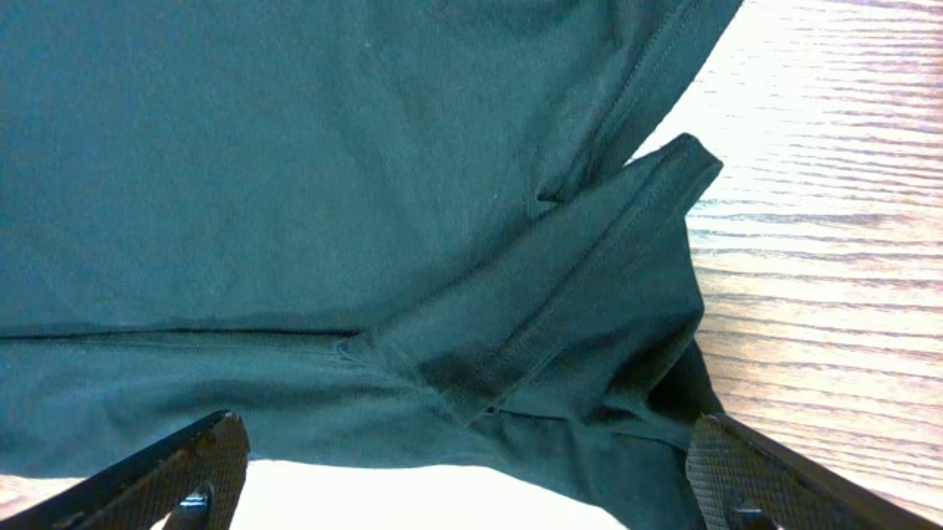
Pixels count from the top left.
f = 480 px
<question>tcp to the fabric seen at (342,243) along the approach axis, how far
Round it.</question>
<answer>16 centimeters</answer>
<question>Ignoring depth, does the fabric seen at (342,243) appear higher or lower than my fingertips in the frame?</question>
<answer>higher</answer>
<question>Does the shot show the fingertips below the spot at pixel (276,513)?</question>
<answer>no</answer>
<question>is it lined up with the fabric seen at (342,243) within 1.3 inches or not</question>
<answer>no</answer>
